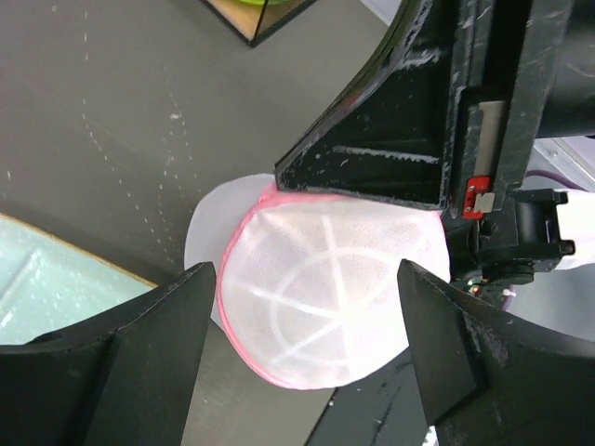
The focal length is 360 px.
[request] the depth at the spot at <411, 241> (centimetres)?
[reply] 20.8
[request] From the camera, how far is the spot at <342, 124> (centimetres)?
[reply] 15.5
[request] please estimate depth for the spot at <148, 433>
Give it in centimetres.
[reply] 8.9
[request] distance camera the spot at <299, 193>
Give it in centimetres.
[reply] 18.6
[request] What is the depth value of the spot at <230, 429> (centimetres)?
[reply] 33.6
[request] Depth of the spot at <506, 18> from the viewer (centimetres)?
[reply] 11.1
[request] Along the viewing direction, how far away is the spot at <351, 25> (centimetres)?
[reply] 50.4
